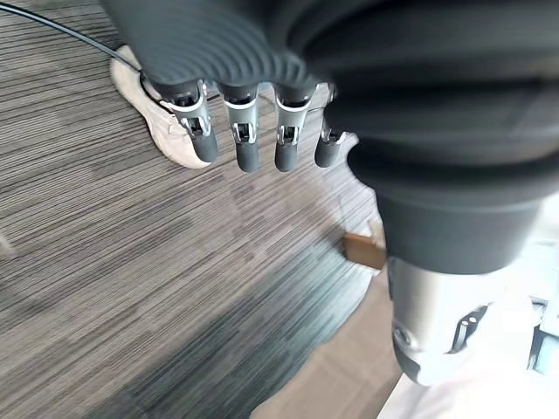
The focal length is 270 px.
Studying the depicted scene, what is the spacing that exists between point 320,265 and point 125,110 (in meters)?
0.730

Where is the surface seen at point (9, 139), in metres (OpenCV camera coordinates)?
(-0.429, -0.134, 0.420)

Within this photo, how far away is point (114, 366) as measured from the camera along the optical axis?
58.3 centimetres

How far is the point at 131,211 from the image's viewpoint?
55.7 centimetres

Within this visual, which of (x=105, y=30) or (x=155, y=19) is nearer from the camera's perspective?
(x=155, y=19)

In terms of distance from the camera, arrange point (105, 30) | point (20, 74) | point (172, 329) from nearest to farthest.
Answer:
point (20, 74) → point (105, 30) → point (172, 329)

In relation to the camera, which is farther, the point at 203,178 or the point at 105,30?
the point at 203,178

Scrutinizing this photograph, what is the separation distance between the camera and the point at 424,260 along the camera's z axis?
6.8 cm

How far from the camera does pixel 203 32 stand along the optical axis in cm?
6.3

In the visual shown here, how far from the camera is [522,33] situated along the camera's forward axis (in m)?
0.040

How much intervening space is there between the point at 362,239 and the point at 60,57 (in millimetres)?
898

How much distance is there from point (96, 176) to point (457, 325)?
1.960 feet

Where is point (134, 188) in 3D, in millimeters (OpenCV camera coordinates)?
(-304, -75, 553)

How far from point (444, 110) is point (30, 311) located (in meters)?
0.665

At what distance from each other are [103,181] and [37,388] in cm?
40.5

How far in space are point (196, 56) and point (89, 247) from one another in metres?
0.576

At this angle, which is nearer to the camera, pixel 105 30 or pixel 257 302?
pixel 105 30

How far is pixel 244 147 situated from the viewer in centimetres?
16.7

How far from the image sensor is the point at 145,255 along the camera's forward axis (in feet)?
1.940

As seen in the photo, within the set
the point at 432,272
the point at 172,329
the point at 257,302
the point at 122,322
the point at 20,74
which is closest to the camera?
the point at 432,272

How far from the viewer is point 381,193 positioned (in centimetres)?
6.7

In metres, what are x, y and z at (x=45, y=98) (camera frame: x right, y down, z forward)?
(-0.386, -0.205, 0.437)

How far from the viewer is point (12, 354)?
0.471 meters
